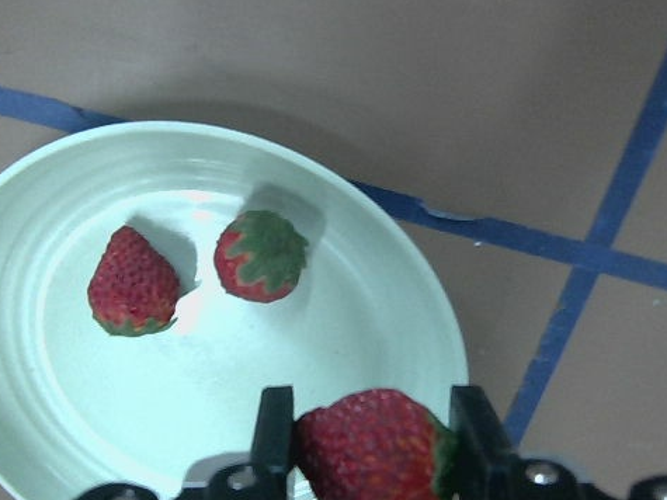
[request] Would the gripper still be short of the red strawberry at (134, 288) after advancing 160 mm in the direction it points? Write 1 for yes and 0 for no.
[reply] 0
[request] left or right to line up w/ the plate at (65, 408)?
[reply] left
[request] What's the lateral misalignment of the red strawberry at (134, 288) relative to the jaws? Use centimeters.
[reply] left by 7.9
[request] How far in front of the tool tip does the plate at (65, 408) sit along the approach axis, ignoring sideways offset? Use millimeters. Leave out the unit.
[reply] 103
